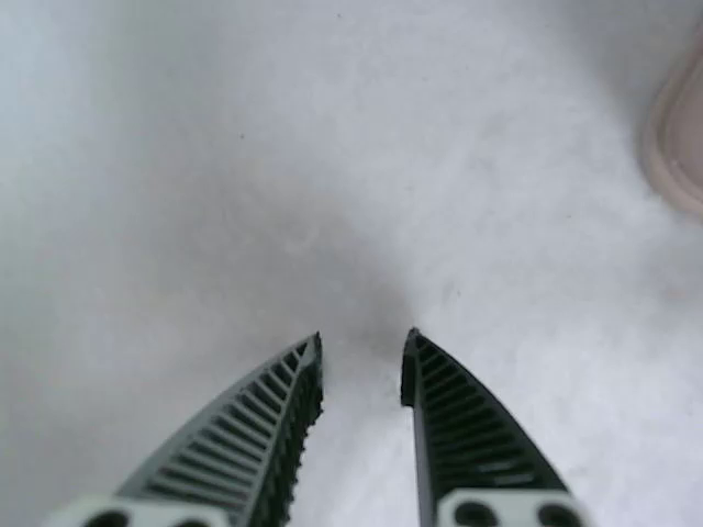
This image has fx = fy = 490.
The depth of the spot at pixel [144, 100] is 13.9 cm.
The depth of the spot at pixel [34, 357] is 14.6 cm.
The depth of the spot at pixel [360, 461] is 13.7 cm.
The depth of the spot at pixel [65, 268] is 14.4 cm.
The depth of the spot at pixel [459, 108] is 13.1 cm.
